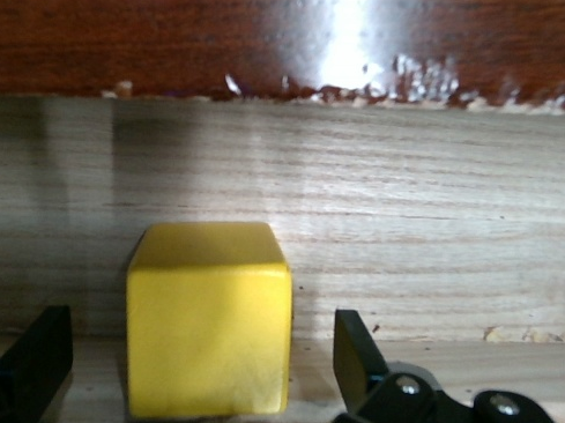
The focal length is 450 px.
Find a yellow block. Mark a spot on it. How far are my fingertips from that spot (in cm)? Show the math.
Where the fingertips would meet: at (206, 320), depth ≈ 16.4 cm
Yellow block: at (208, 283), depth ≈ 13.2 cm
Ahead = object depth − fingertip depth = 13.2 − 16.4 = -3.2 cm
Right of the fingertips ≈ 0.3 cm
Down from the fingertips ≈ -2.3 cm
Distance = √(ahead² + right² + down²) = √((-3.2)² + 0.3² + (-2.3)²) = 4.0 cm
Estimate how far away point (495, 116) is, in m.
0.18
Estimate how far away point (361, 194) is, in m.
0.18
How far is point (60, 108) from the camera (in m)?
0.17
